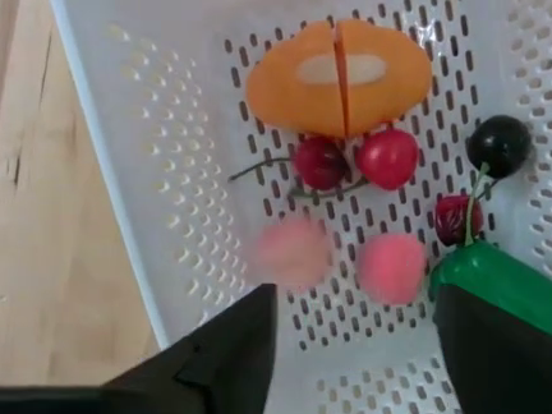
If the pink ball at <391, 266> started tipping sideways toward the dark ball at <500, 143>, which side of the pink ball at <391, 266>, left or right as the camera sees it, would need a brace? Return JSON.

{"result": "right"}

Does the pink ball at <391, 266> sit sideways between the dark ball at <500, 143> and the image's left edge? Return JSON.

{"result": "yes"}

